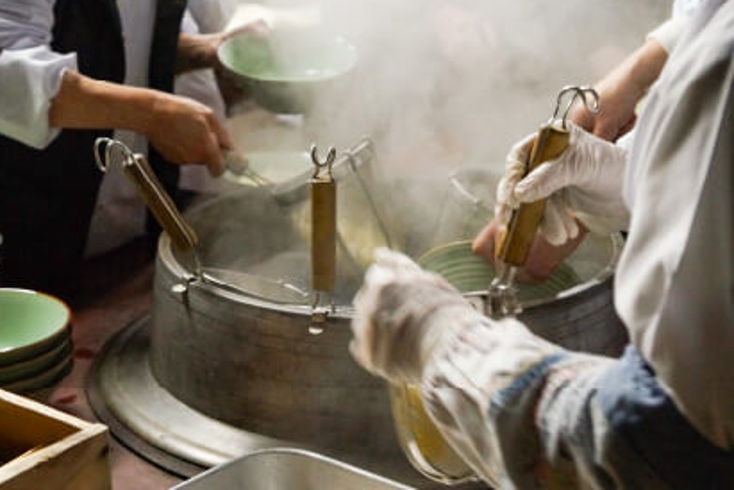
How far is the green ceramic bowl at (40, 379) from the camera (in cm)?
201.9
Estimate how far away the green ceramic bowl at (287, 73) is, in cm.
307.8
